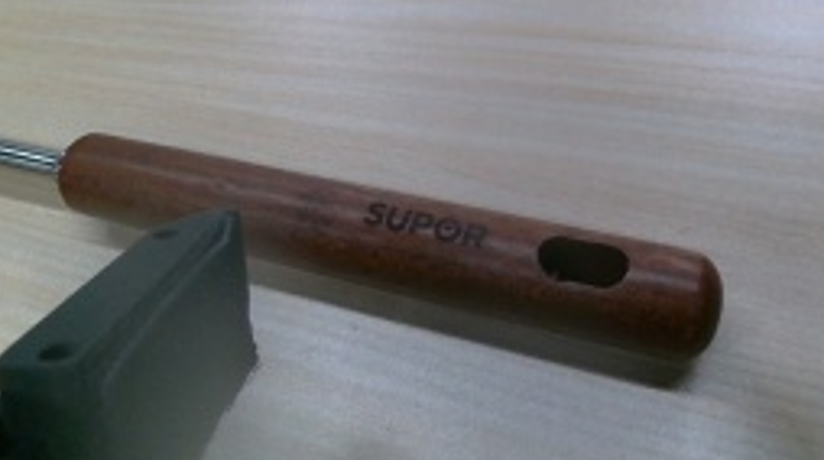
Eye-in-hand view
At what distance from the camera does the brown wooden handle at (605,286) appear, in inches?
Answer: 4.3 inches
